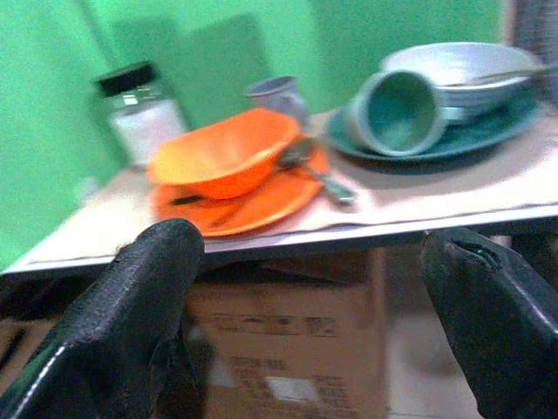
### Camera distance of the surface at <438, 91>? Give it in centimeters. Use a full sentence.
Measured from the camera, the surface at <438, 91> is 33.0 centimetres away.

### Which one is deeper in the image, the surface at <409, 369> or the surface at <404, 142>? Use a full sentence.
Of the surface at <404, 142> and the surface at <409, 369>, the one sitting further away is the surface at <409, 369>.

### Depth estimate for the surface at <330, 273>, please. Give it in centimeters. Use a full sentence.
The surface at <330, 273> lies at roughly 52.3 centimetres from the camera.

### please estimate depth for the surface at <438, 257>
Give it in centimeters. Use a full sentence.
In camera coordinates, the surface at <438, 257> has a depth of 9.0 centimetres.

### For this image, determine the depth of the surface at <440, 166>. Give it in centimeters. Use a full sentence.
Measured from the camera, the surface at <440, 166> is 36.3 centimetres away.

